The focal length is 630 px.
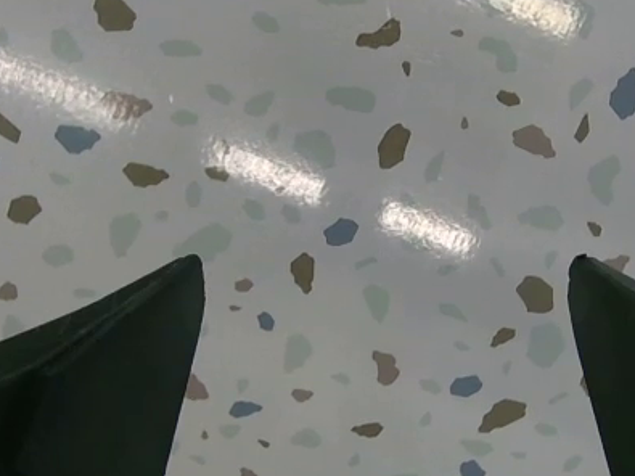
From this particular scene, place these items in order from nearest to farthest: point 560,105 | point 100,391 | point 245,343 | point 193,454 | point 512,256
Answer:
1. point 100,391
2. point 560,105
3. point 512,256
4. point 245,343
5. point 193,454

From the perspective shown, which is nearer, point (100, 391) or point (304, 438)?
point (100, 391)

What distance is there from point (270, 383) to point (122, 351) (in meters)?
0.21

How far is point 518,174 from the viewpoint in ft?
0.89

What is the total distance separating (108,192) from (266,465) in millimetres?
157

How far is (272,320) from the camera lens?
12.01 inches

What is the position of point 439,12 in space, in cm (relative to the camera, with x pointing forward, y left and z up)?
(25.1, -5.0, 9.3)

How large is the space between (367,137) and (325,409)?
137 millimetres

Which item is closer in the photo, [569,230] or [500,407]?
[569,230]

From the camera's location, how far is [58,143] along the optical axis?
284mm

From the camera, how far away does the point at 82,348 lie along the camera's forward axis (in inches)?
3.82

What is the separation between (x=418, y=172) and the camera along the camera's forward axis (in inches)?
10.83

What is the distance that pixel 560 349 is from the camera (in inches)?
11.79

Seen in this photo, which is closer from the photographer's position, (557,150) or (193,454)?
(557,150)

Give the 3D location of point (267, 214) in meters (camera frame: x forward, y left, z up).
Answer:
(0.287, 0.022, 0.011)

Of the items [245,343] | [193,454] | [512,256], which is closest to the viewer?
[512,256]

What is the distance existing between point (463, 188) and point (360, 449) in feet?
0.47

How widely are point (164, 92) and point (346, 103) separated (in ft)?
0.25

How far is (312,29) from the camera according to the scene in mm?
258

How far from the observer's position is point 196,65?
0.876 ft

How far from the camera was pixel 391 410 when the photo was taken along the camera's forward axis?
1.042 ft

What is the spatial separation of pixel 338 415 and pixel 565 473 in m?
0.12

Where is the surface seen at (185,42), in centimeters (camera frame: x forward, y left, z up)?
(26.4, 5.4, 8.1)
